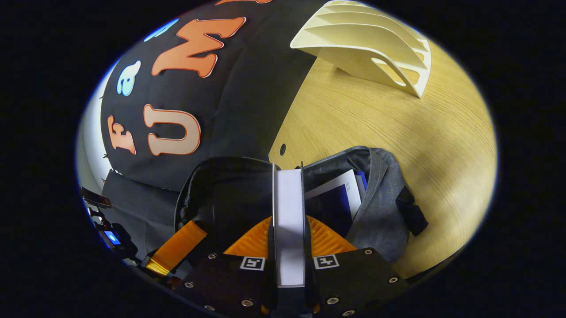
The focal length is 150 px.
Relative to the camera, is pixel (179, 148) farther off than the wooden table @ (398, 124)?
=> Yes
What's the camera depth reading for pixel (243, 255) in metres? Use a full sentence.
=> From the look of it, pixel (243, 255) is 0.075 m from the camera.
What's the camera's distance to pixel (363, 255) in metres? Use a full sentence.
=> From where the picture was taken, pixel (363, 255) is about 0.059 m away.
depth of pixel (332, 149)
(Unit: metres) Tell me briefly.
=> Pixel (332, 149) appears at a camera distance of 0.344 m.
